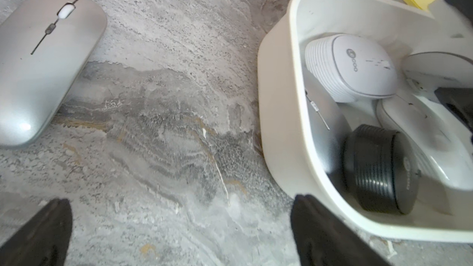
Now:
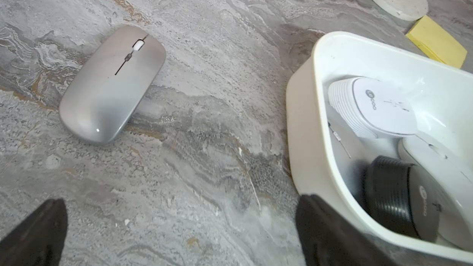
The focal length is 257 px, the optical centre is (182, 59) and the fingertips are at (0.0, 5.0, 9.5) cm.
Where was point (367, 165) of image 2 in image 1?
[346, 135]
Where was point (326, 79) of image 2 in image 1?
[302, 39]
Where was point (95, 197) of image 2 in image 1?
[16, 215]
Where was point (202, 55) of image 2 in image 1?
[156, 18]
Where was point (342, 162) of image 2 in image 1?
[319, 136]
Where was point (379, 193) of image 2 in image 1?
[360, 168]
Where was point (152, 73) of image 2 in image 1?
[88, 46]
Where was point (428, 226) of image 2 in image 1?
[410, 198]
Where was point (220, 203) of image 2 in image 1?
[180, 197]
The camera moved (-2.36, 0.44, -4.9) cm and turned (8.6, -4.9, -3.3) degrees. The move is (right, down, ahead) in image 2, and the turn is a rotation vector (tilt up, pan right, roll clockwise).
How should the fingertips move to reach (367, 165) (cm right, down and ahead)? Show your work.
Match in image 1: (346, 135)
Lens distortion: small, but non-square pixels can throw off triangulation
Estimated depth ≈ 23.1 cm
Right of the camera ≈ 16.7 cm
Down from the camera ≈ 8.9 cm
Offset = (right, down, depth) − fingertips = (16.7, 8.9, 23.1) − (0.0, 5.0, 9.5) = (16.7, 3.9, 13.6) cm
Is that point where the fingertips would close? no
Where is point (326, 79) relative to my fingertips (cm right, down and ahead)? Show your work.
Match in image 1: (302, 39)
Lens distortion: small
With the camera's turn undone = (302, 39) rotated by (-8.6, 4.9, 3.3) degrees = (330, 86)
Parallax in y = 86 − 79 = 7 px, too small to triangulate
Estimated depth ≈ 28.4 cm
Right of the camera = (x − centre x) × depth ÷ focal length = (326 − 182) × 28.4 ÷ 257 = 15.9 cm
Down from the camera = (y − centre y) × depth ÷ focal length = (79 − 59) × 28.4 ÷ 257 = 2.2 cm
Offset = (right, down, depth) − fingertips = (15.9, 2.2, 28.4) − (0.0, 5.0, 9.5) = (15.9, -2.8, 18.9) cm
Is that point where the fingertips would close? no
